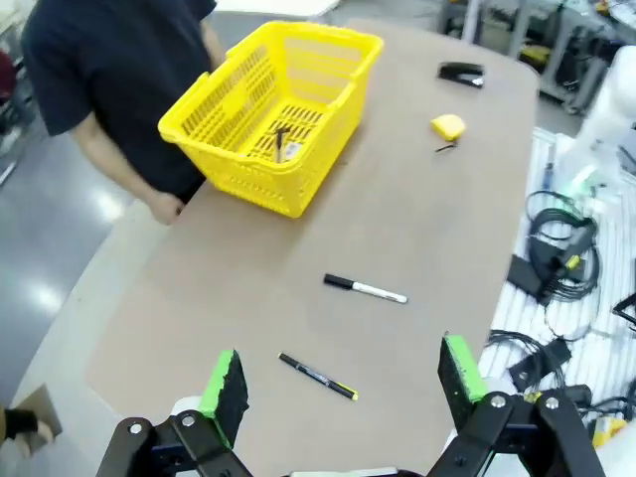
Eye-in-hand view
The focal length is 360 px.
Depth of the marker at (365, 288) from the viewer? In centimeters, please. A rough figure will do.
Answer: 57
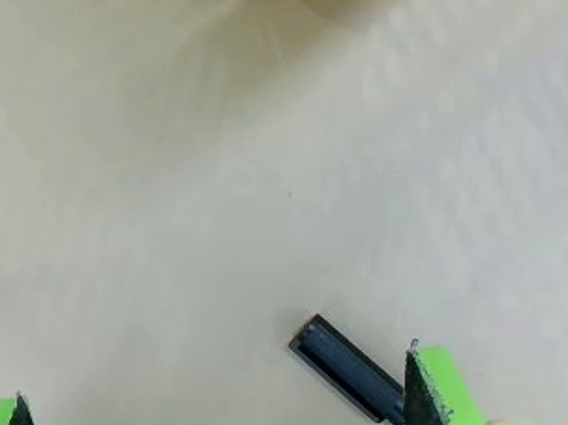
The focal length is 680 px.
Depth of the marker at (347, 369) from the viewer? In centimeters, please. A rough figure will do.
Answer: 23
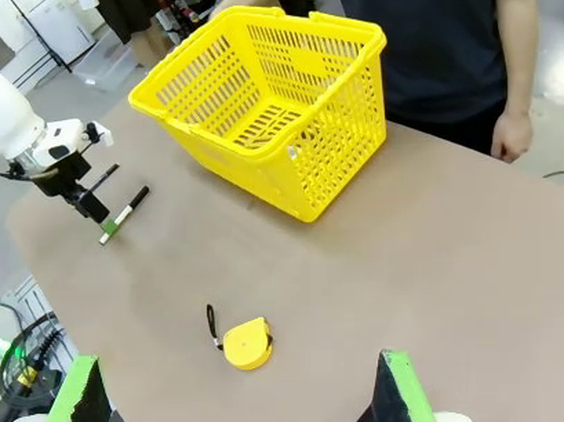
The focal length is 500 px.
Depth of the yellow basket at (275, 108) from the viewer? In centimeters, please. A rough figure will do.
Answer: 90
